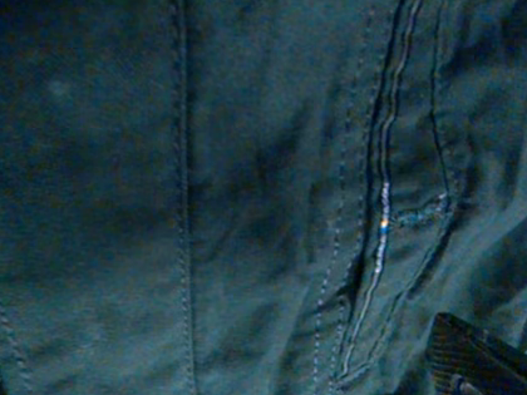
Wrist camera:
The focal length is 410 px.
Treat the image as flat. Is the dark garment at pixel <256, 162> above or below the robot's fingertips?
Above

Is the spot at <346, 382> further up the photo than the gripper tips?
No

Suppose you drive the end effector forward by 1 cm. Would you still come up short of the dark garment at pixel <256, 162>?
Yes

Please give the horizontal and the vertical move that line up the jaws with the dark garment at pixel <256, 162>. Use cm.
right by 0.7, up by 3.2

